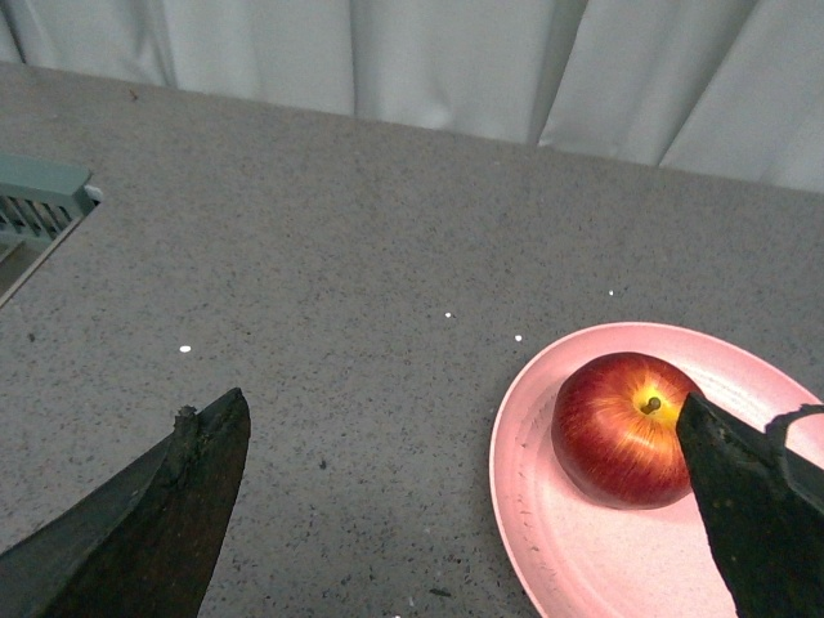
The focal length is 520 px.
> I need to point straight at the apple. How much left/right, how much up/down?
8.7 cm right, 10.5 cm down
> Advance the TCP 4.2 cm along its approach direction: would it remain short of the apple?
Yes
